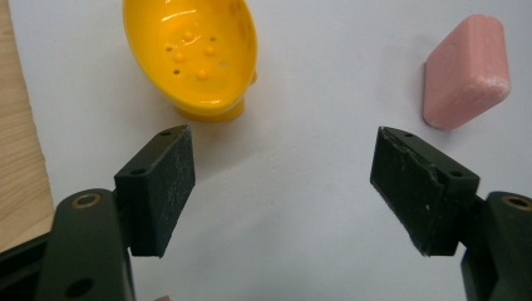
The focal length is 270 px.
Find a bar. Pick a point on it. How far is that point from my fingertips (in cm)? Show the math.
Where the fingertips would meet: pixel (278, 138), depth ≈ 10.8 cm
Bar: pixel (468, 70), depth ≈ 18.3 cm
Forward = object depth − fingertip depth = 18.3 − 10.8 = 7.5 cm
Right of the fingertips ≈ 13.2 cm
Down from the fingertips ≈ -4.9 cm
Straight-line distance = √(forward² + right² + down²) = √(7.5² + 13.2² + (-4.9)²) = 16.0 cm
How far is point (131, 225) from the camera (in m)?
0.08
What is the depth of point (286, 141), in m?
0.20
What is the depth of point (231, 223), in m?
0.17
